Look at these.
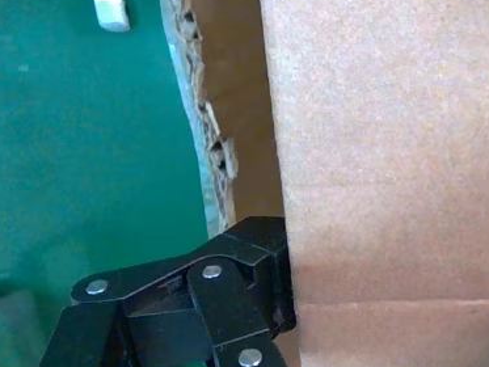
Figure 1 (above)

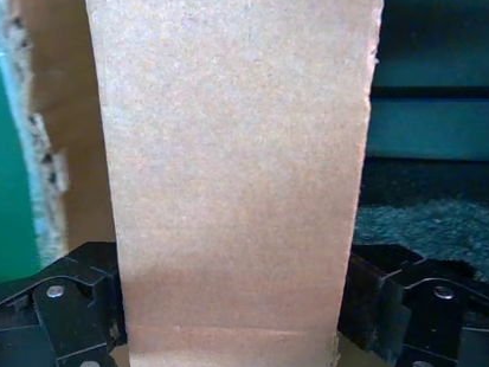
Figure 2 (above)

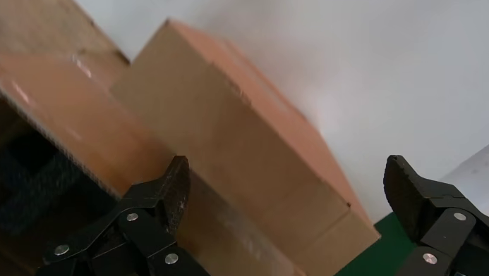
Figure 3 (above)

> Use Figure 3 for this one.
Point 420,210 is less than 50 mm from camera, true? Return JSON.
{"result": false}
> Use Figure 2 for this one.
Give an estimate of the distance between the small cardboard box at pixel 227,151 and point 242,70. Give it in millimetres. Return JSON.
{"result_mm": 18}
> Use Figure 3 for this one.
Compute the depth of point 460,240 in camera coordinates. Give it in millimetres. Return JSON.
{"result_mm": 87}
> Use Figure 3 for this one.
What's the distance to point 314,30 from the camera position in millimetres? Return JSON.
{"result_mm": 385}
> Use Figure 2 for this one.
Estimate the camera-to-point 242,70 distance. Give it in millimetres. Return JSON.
{"result_mm": 108}
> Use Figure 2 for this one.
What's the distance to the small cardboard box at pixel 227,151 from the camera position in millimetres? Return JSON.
{"result_mm": 114}
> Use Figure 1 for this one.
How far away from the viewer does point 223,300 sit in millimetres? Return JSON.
{"result_mm": 113}
